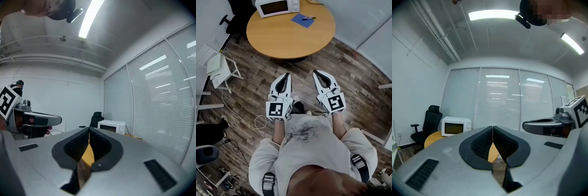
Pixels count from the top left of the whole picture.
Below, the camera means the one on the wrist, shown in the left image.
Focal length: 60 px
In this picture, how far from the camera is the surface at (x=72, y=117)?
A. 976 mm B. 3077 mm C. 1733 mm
C. 1733 mm
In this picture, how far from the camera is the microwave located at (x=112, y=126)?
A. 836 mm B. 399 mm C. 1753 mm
A. 836 mm
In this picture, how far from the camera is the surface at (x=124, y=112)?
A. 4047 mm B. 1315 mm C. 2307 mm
B. 1315 mm
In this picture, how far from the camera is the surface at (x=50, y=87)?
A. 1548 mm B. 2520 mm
A. 1548 mm
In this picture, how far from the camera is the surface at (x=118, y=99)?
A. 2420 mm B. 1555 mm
B. 1555 mm
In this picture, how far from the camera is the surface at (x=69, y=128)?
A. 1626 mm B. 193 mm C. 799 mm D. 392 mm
A. 1626 mm
